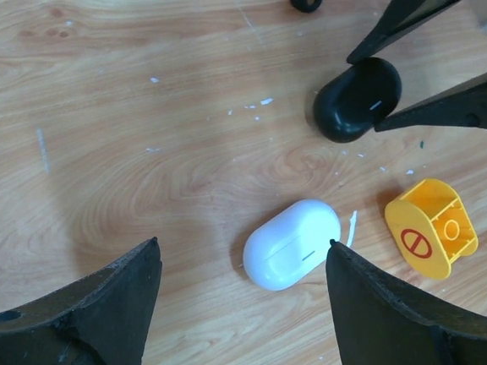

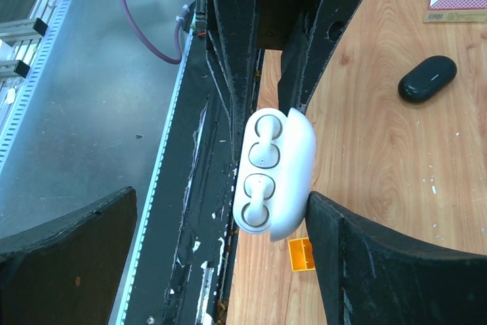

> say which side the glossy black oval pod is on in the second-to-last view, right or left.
right
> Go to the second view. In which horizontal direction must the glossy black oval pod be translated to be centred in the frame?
left
